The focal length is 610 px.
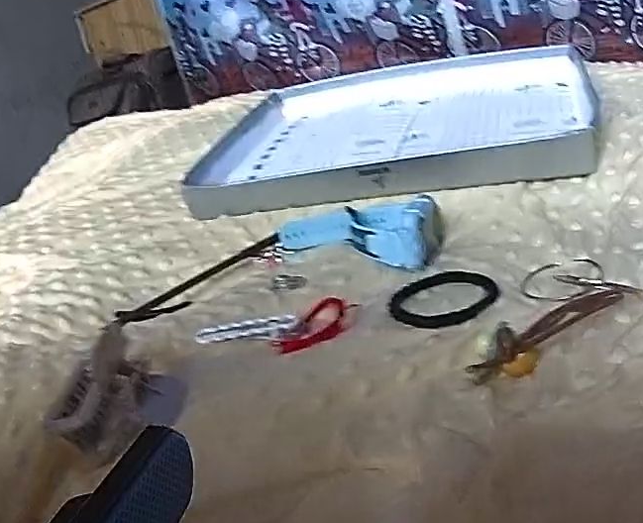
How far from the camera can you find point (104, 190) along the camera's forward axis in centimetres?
60.1

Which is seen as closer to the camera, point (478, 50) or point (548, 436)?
point (548, 436)

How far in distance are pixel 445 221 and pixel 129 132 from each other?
61.6 centimetres

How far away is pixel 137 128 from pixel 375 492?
0.78 metres

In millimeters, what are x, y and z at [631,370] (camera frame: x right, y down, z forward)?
(128, 47, 228)

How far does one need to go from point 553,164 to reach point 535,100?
6.47 inches

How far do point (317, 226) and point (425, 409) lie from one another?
209 millimetres

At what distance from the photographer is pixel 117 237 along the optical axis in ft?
1.68

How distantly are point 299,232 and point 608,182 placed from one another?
223 millimetres

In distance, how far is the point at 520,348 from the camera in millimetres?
265

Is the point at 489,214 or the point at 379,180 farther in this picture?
the point at 379,180

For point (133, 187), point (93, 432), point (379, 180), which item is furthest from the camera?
point (133, 187)

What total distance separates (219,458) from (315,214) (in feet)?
0.85

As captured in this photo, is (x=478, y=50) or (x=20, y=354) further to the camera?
(x=478, y=50)

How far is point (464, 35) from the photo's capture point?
113.9 cm

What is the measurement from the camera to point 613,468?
0.19 meters

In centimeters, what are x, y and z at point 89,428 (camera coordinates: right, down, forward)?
(-10.9, 7.5, 25.9)

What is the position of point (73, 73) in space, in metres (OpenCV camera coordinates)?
(-1.185, -0.849, 2.586)

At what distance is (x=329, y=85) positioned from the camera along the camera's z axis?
2.260 feet

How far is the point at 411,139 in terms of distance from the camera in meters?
0.54

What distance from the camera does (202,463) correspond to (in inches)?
9.67

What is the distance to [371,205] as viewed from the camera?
0.46m

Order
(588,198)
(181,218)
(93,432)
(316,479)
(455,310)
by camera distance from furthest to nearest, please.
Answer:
(181,218)
(588,198)
(455,310)
(93,432)
(316,479)
